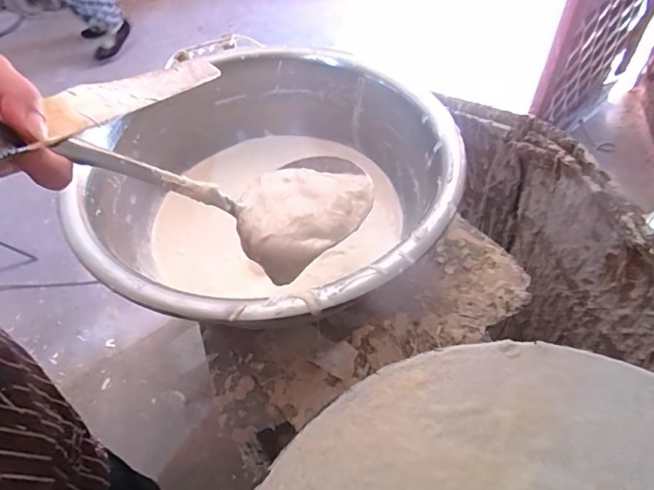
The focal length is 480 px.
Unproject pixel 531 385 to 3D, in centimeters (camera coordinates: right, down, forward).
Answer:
(13.8, 9.5, 32.3)

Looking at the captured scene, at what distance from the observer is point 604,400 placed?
1.030 ft

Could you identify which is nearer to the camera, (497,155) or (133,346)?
(497,155)

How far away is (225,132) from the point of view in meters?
0.84

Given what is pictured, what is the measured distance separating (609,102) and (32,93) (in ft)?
6.94

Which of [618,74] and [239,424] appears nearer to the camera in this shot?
[239,424]

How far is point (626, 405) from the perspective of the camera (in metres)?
0.31

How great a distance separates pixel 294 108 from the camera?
0.82 meters

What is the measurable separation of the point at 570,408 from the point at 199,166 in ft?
2.26

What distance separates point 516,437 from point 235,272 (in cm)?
47.9

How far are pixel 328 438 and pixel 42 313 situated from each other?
4.435 ft

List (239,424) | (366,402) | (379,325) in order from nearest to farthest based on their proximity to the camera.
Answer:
(366,402), (239,424), (379,325)

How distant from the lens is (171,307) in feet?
1.58

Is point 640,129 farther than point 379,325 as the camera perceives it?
Yes

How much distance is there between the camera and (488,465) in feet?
0.95

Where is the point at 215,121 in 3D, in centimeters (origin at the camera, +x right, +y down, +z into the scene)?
(-19.2, -21.3, 82.6)

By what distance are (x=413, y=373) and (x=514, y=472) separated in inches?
3.29

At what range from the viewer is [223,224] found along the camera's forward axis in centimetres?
76.6

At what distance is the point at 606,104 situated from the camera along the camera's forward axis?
6.156 feet

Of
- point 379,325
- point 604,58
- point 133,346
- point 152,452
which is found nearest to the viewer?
point 379,325

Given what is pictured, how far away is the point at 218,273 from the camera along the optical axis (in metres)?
0.70

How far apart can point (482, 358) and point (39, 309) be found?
1.42 m

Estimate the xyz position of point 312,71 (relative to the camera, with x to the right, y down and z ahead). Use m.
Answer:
(-0.024, -0.289, 0.795)
